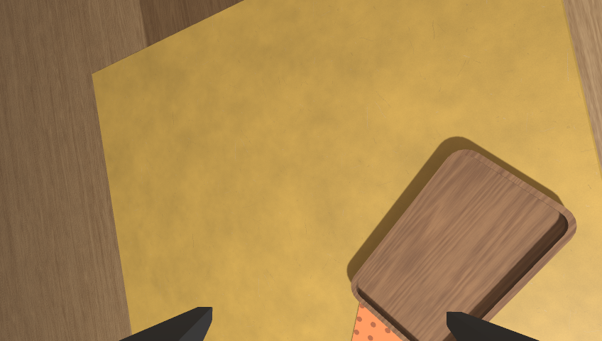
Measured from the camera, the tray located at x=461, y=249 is thirty-three centimetres away.
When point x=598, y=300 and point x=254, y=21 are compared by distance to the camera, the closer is point x=598, y=300.
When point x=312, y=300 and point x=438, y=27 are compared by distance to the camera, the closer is point x=438, y=27.
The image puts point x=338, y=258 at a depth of thirty-nine centimetres.
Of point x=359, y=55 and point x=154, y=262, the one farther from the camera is point x=154, y=262.
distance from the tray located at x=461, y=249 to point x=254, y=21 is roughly thirty-six centimetres
